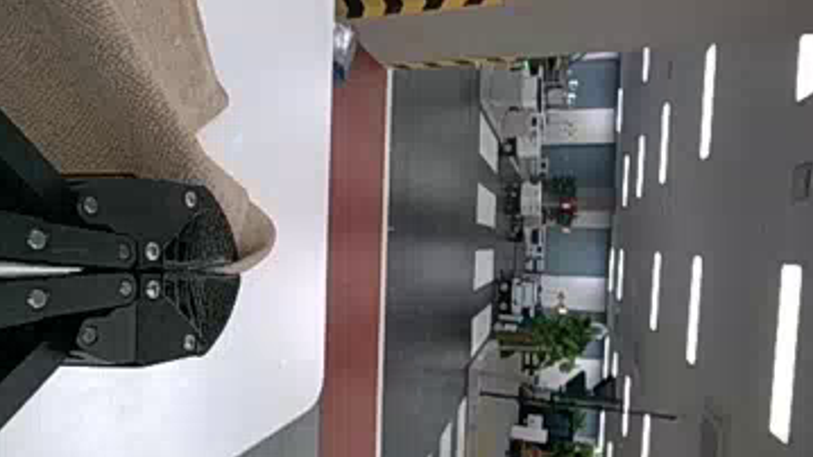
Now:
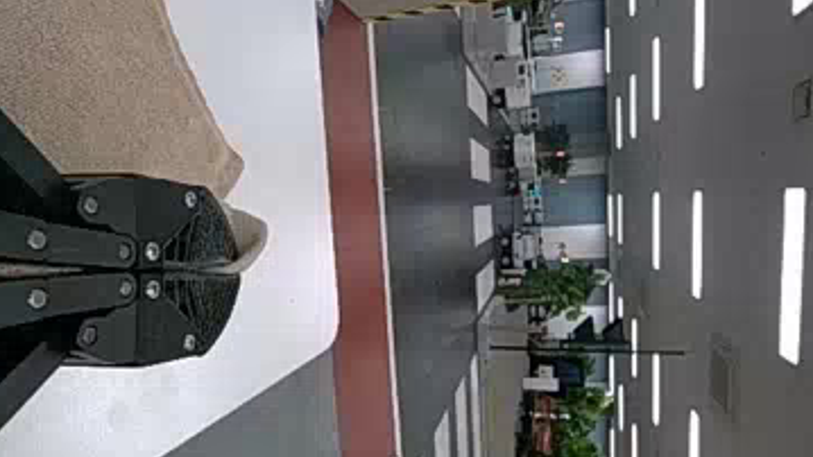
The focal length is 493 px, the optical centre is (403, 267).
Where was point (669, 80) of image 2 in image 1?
[676, 145]
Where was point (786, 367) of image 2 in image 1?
[776, 445]
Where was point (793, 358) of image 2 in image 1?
[783, 436]
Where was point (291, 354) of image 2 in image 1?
[272, 412]
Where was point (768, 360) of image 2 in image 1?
[758, 435]
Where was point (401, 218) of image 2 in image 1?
[402, 257]
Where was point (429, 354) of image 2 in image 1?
[417, 395]
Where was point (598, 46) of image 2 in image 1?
[611, 105]
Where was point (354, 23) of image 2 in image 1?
[374, 69]
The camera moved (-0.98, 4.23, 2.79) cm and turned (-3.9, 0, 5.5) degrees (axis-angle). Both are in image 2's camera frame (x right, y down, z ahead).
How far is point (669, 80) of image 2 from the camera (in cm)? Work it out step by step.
Same point in image 1: (676, 145)
Lens distortion: small
Corrected for the turn = (676, 145) rotated by (3.9, 0, -5.5) degrees = (667, 82)
Parallax in x = 667 - 669 = -2 px, too small to triangulate
Depth by eye ~ 708.5 cm
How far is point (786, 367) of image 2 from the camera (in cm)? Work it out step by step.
Same point in image 1: (776, 445)
Lens distortion: small
Corrected for the turn = (776, 445) rotated by (3.9, 0, -5.5) degrees = (782, 372)
Parallax in y = 372 - 367 = 5 px, too small to triangulate
Depth by eye ~ 361.7 cm
